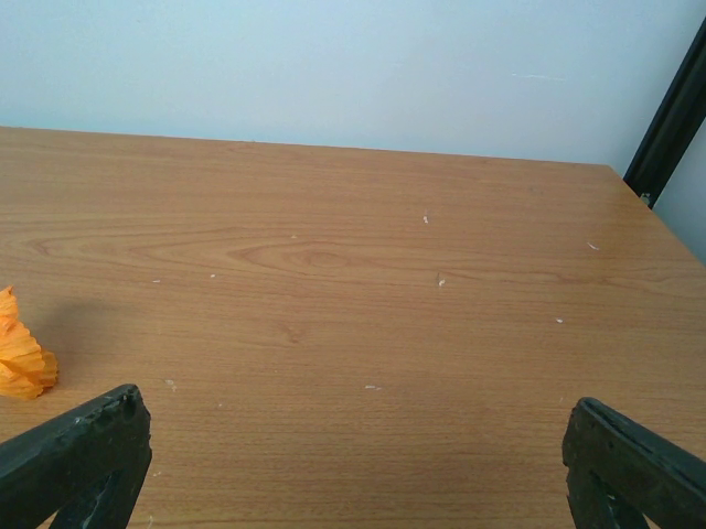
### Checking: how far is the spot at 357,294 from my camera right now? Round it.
28 centimeters, roughly.

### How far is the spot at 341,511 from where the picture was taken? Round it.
Its depth is about 18 centimeters.

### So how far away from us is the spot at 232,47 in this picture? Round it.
About 41 centimeters.

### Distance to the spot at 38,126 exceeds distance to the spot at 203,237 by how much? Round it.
About 14 centimeters.

